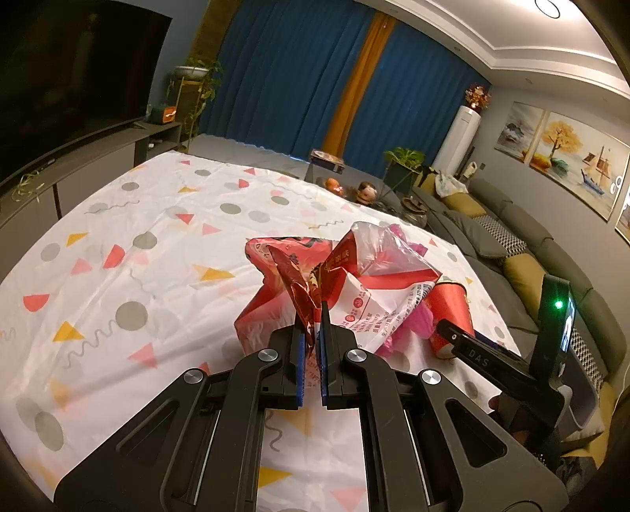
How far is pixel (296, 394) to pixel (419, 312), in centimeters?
18
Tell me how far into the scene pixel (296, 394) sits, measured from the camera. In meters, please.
0.06
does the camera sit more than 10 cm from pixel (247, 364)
no
